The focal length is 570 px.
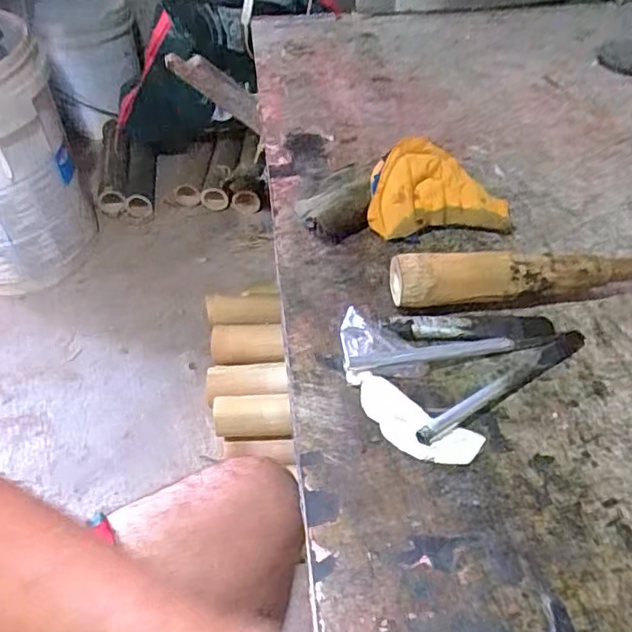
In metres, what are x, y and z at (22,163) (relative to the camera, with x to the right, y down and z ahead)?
(-0.565, -0.294, 1.100)

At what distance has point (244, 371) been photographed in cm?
102.5

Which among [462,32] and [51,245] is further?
[51,245]

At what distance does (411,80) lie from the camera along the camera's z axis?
2.854ft

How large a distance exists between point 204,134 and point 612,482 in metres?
1.47

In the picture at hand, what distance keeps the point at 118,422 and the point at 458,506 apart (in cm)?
85.3

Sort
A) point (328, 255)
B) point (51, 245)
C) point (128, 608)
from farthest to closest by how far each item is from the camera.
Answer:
point (51, 245), point (328, 255), point (128, 608)

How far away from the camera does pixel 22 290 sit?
1308mm

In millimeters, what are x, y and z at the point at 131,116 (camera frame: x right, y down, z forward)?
(-524, -566, 1636)

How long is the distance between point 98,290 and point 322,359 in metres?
0.98

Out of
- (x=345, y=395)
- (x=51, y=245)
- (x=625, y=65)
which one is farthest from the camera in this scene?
(x=51, y=245)

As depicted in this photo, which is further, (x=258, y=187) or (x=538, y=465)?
(x=258, y=187)

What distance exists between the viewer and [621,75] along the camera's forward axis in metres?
0.87

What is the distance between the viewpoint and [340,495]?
413 mm

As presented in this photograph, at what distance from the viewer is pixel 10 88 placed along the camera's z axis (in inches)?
39.73

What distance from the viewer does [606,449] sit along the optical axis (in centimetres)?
44.2

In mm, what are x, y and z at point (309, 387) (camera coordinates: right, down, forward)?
(-6, 61, 484)

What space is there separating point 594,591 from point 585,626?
0.02 m

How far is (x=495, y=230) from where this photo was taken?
62.8cm

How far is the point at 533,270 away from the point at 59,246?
107.8cm

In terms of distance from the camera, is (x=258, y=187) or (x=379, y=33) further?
(x=258, y=187)

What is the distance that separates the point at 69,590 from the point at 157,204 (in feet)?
4.53

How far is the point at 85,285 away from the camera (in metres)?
1.33
